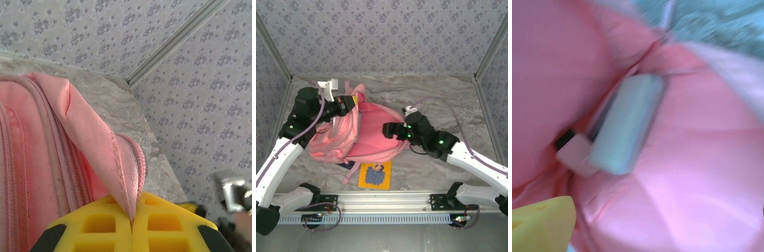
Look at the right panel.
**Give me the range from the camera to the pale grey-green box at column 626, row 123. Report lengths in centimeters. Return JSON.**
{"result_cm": 30.6}

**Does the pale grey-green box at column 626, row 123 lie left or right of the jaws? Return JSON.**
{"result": "left"}

